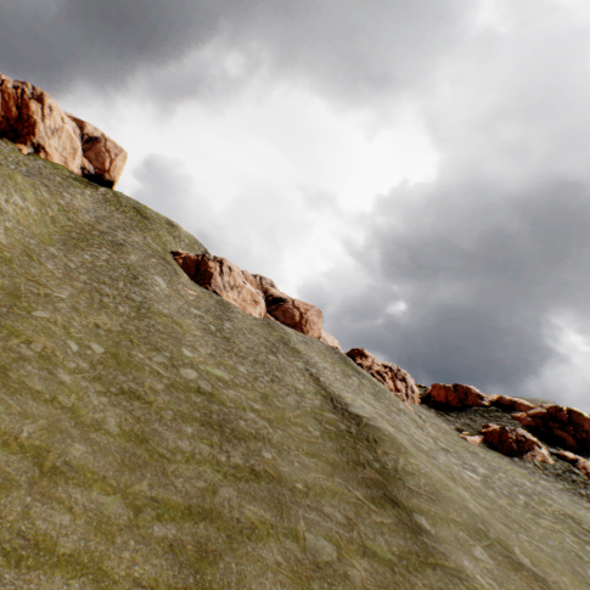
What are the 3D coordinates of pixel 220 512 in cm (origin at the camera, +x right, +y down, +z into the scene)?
(-261, 749, 1380)

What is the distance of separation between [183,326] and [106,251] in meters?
13.7

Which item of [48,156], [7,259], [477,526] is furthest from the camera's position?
[48,156]

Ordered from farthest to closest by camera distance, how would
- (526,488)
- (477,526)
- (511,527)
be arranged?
(526,488), (511,527), (477,526)

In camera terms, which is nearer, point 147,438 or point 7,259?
point 147,438

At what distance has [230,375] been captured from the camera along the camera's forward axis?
27396mm

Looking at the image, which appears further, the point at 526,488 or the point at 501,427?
the point at 501,427

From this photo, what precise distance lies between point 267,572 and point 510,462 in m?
41.6

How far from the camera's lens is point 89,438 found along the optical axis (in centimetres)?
1413

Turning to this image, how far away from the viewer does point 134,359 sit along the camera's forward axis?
2224 centimetres

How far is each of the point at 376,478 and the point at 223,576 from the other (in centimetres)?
1156

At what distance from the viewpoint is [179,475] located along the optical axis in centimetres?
1489

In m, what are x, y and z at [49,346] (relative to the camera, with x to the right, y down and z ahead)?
(-11.96, 2.47, 18.29)

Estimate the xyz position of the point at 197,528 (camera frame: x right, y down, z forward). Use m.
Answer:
(-3.13, 7.37, 12.62)

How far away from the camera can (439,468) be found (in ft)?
92.0

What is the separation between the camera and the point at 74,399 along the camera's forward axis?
52.2ft

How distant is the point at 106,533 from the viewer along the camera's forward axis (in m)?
10.8

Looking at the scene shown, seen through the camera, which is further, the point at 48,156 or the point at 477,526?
the point at 48,156

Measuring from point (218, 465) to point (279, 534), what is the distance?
391 cm

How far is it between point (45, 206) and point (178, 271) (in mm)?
17082

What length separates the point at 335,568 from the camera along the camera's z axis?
13436 millimetres

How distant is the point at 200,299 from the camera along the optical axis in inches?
1749

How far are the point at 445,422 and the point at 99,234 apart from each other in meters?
50.4
